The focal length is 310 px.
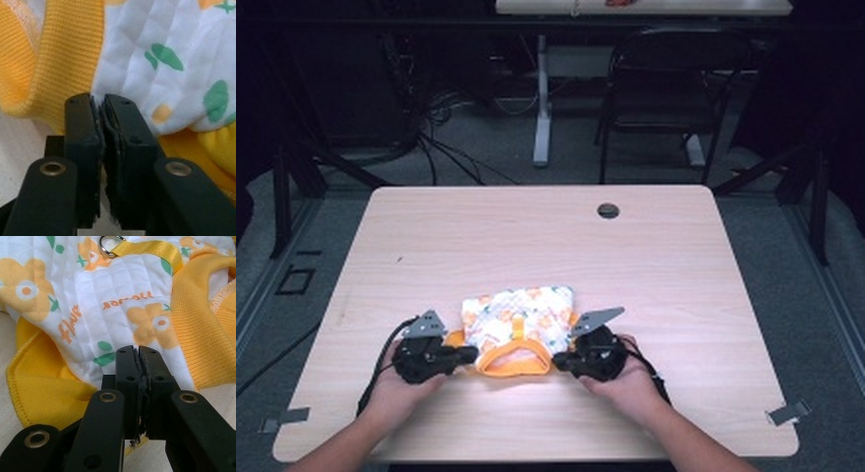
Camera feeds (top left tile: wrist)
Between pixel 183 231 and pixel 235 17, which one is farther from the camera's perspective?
pixel 235 17

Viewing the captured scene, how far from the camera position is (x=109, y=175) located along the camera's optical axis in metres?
0.083

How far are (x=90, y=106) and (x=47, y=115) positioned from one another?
15 millimetres

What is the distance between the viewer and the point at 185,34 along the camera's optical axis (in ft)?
0.356

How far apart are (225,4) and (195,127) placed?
46 millimetres

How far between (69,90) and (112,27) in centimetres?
2.4

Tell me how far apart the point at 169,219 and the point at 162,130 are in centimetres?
3.9

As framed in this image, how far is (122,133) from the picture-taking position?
0.078m

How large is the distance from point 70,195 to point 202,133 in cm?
5.4

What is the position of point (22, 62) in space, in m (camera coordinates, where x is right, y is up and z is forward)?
(-0.033, 0.019, 0.103)

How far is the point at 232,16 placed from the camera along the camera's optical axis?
10.8 cm

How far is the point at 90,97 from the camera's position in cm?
9.7

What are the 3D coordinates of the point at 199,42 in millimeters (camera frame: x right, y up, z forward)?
(26, 25, 106)

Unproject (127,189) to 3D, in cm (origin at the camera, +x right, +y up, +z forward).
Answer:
(0.2, -1.7, 7.6)

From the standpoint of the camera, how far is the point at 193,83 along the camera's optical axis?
0.100 metres

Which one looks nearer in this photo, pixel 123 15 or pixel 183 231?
pixel 183 231

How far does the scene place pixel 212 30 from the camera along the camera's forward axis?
4.19 inches

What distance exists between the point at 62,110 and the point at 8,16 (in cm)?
4.3

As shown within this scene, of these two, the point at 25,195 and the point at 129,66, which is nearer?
the point at 25,195

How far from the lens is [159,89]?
100mm

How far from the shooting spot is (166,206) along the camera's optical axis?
6.5 cm
